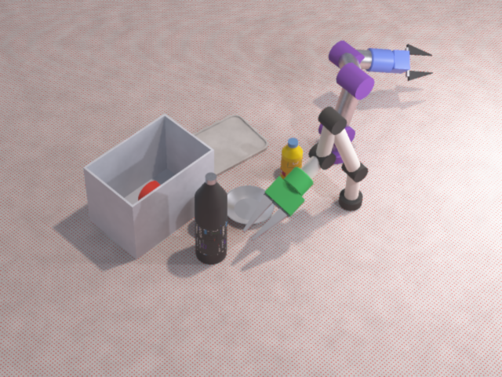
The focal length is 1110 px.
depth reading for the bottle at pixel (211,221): 2.9 m
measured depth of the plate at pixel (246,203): 3.2 m
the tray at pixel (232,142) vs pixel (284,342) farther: The tray at pixel (232,142)
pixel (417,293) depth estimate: 3.0 m
